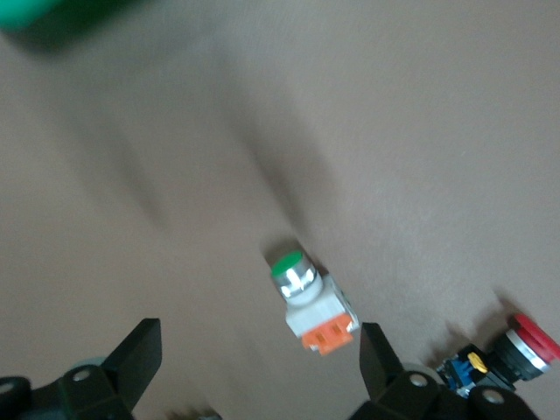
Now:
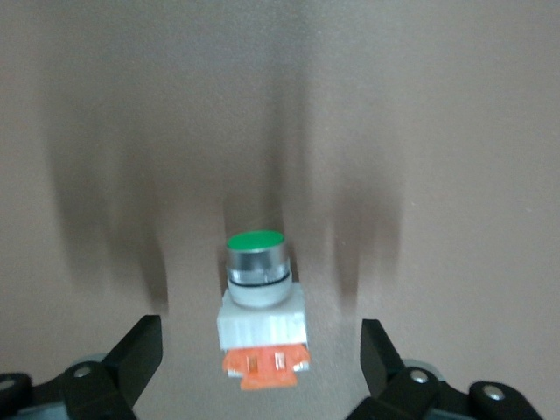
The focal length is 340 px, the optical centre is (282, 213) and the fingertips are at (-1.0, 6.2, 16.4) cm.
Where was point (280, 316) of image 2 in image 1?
[322, 302]
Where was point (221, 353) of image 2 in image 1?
[299, 339]
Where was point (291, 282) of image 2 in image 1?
[321, 277]
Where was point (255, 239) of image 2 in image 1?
[286, 262]
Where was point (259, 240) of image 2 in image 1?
[288, 261]
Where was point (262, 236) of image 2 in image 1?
[289, 258]
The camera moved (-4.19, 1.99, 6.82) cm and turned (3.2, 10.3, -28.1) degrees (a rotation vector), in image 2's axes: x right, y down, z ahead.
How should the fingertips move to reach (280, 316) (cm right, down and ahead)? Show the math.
Same point in image 1: (322, 302)
Lens distortion: small
Without the rotation = (322, 302) rotated by (-3.2, -10.3, 28.1) degrees = (211, 316)
Disparity in x = 211 − 280 = -69 px
Pixels from centre = 211 − 282 = -71 px
Depth = (focal length × move right − pixels from centre × move ahead) ÷ disparity = (340 × (-4.19) − (-71) × 6.82) ÷ (-69) = (-1424.6 − (-484.22)) ÷ (-69) = -940.38 ÷ (-69) = 13.6 cm
Right of the camera = (x − centre x) × depth ÷ focal length = (280 − 282) × 13.6 ÷ 340 = -0.1 cm
Down from the camera = (y − centre y) × depth ÷ focal length = (316 − 213) × 13.6 ÷ 340 = 4.1 cm
Offset = (right, down, depth) − fingertips = (-0.1, 4.1, 13.6) − (-1.0, 6.2, 16.4) = (0.9, -2.1, -2.8) cm
Between the fingers? no
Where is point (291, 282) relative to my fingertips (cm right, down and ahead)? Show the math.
Same point in image 1: (321, 277)
Lens distortion: small
Without the rotation = (321, 277) rotated by (-3.2, -10.3, 28.1) degrees = (222, 293)
Disparity in x = 222 − 291 = -69 px
Pixels from centre = 222 − 282 = -60 px
Depth = (focal length × move right − pixels from centre × move ahead) ÷ disparity = (340 × (-4.19) − (-60) × 6.82) ÷ (-69) = (-1424.6 − (-409.2)) ÷ (-69) = -1015.4 ÷ (-69) = 14.7 cm
Right of the camera = (x − centre x) × depth ÷ focal length = (291 − 282) × 14.7 ÷ 340 = 0.4 cm
Down from the camera = (y − centre y) × depth ÷ focal length = (282 − 213) × 14.7 ÷ 340 = 3.0 cm
Offset = (right, down, depth) − fingertips = (0.4, 3.0, 14.7) − (-1.0, 6.2, 16.4) = (1.4, -3.2, -1.7) cm
Between the fingers? no
